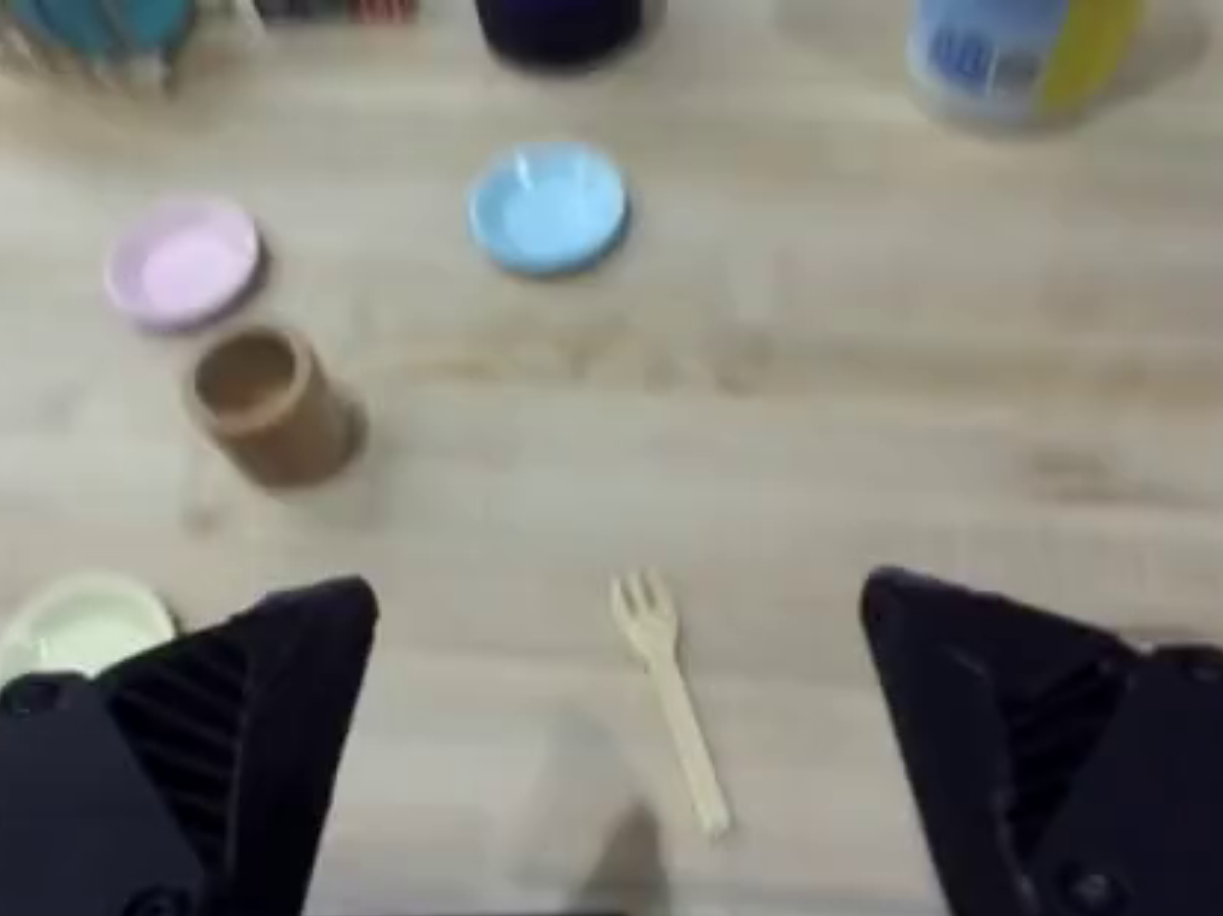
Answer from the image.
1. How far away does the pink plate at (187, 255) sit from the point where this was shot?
55.6 centimetres.
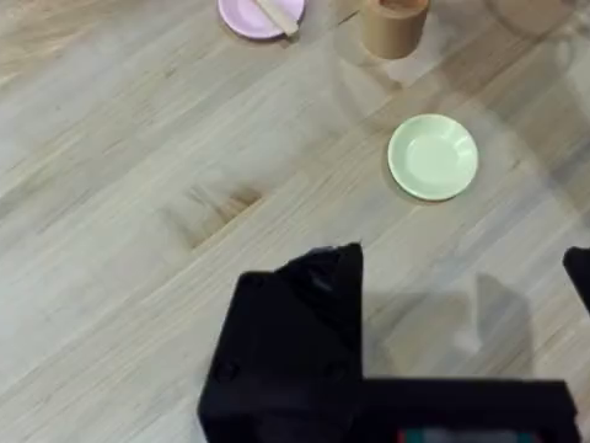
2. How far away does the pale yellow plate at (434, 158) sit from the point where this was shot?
39.8 centimetres.
